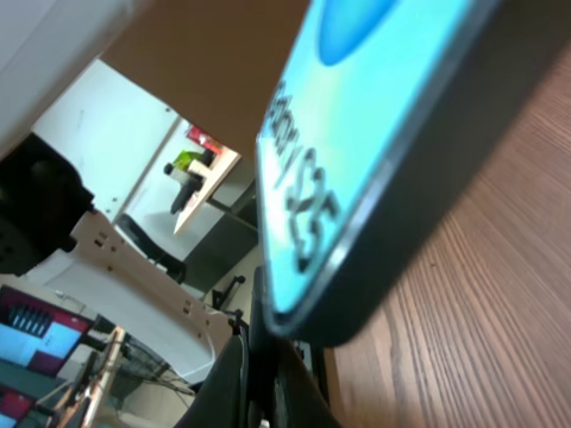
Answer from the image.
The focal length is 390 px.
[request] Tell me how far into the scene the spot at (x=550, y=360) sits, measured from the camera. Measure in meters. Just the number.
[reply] 0.30
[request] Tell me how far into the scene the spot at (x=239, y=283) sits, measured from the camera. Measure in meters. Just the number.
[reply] 3.13
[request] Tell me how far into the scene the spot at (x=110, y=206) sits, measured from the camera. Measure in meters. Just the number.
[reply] 2.98
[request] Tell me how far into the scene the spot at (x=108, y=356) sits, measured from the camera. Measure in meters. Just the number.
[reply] 1.57
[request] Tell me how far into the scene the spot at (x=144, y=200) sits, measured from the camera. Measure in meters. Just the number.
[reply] 2.97
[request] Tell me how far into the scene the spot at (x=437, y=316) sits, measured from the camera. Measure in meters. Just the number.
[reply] 0.40
